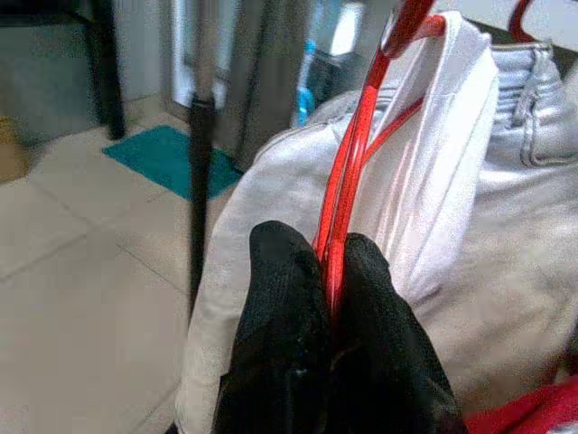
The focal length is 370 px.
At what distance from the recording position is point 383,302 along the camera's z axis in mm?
66

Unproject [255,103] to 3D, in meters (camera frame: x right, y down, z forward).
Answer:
(-0.103, -0.331, 1.109)

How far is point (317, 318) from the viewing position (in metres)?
0.063

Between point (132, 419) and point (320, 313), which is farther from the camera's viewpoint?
point (132, 419)

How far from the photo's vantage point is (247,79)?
107.0 cm

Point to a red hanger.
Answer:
(361, 136)

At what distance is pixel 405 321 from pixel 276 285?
0.079 ft

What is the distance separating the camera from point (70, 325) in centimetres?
85.0

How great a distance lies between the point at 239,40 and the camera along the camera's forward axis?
40.51 inches

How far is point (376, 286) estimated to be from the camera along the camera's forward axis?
0.070 metres

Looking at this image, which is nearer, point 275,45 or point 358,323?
point 358,323

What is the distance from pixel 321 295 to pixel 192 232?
0.375 meters

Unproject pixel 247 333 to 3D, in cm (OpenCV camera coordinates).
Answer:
(-0.7, 2.1, 6.3)

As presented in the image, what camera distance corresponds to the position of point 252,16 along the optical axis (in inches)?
38.55

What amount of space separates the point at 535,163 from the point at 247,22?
3.079 feet

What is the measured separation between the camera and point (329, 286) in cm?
7.3

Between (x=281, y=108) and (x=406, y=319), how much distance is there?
1075 mm
